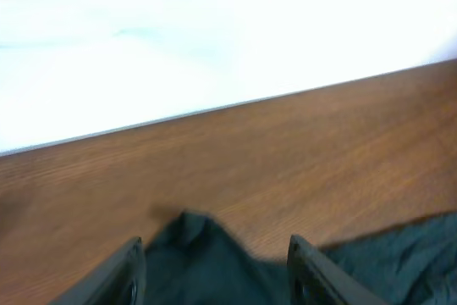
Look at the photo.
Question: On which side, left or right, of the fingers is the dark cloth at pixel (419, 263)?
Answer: right

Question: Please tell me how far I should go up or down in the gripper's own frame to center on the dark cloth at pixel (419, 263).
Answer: 5.1in down

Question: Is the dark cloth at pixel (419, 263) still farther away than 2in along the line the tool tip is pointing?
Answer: yes

